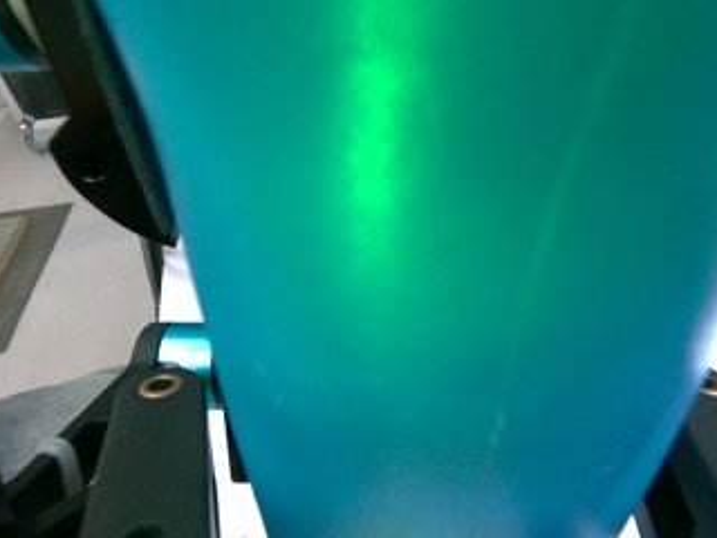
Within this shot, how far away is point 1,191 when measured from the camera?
1.611 metres

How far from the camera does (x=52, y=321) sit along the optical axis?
3.772 ft

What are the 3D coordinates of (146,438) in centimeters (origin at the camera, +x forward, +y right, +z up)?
(6.5, -2.8, -2.3)

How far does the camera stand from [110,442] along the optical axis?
6.3 centimetres

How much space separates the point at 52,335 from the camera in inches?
43.98

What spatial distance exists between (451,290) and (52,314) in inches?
53.34

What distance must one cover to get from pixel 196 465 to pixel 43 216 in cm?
171.5

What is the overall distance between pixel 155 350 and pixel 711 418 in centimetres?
9.3

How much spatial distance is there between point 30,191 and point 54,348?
2.598 ft

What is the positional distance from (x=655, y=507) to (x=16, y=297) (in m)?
1.462

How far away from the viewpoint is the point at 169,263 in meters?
0.338

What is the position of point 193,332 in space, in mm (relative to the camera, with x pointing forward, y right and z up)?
(94, -32, -12)

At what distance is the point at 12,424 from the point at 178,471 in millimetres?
332

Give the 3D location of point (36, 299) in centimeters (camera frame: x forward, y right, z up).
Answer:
(120.8, -81.3, -7.7)

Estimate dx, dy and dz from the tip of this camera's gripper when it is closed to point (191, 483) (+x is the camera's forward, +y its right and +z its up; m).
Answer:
(-0.054, -0.027, -0.019)

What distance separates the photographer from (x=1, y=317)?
45.91 inches

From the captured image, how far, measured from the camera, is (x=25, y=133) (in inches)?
73.32

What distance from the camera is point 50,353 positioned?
1.075m

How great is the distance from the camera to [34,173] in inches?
66.23
